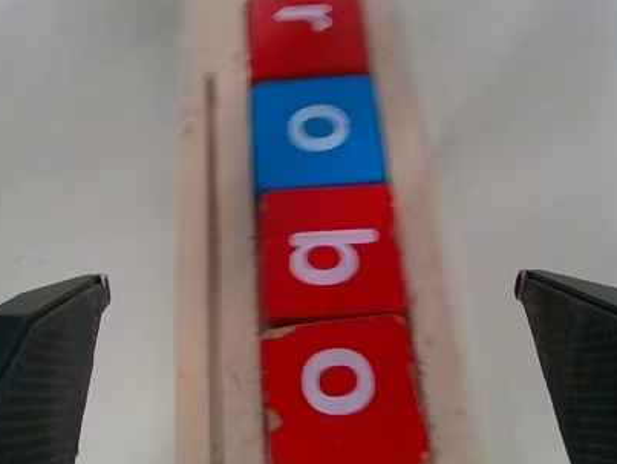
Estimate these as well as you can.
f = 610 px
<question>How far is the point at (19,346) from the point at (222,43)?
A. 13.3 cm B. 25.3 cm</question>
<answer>A. 13.3 cm</answer>
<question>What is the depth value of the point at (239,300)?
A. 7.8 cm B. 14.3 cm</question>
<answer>B. 14.3 cm</answer>
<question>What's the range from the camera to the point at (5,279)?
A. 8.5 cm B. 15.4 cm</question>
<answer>B. 15.4 cm</answer>
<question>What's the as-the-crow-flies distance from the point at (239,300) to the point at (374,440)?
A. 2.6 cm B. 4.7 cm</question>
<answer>B. 4.7 cm</answer>
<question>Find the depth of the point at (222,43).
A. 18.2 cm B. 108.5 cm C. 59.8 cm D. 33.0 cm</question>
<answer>A. 18.2 cm</answer>
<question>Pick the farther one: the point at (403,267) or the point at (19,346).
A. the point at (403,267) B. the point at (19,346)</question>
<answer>A. the point at (403,267)</answer>
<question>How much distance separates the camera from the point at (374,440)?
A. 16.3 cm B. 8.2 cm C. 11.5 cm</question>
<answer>C. 11.5 cm</answer>
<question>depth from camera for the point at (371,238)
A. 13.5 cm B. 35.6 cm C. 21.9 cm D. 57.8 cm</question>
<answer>A. 13.5 cm</answer>
